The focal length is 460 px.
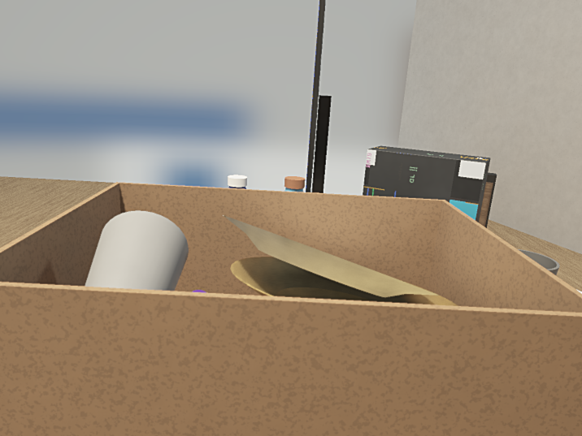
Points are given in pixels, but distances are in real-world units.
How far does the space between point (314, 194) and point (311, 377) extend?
300 millimetres

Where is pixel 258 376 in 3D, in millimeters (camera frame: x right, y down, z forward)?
(-20, 98, 282)

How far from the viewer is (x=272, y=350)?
0.278 m

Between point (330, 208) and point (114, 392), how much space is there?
34.1 cm

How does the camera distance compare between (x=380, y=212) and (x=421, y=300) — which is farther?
(x=380, y=212)

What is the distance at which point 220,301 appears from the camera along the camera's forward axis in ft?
0.879

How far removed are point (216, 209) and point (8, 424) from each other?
12.51 inches

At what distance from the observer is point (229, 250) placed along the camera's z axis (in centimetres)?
57.1

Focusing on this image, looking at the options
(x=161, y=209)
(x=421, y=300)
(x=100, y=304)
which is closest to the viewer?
(x=100, y=304)

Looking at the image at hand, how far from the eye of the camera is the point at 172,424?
0.291 m

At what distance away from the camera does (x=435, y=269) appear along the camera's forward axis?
0.569 m

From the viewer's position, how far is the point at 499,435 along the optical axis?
29.7cm

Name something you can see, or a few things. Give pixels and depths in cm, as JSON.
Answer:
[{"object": "plate", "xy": [327, 264], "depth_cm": 36.0}]

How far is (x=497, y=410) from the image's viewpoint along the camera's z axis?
0.958 ft

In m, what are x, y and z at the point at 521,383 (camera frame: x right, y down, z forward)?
(0.143, 0.103, 0.287)

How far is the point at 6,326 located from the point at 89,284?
0.057m

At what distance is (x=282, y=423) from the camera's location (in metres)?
0.292

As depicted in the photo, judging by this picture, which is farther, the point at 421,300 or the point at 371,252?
the point at 371,252
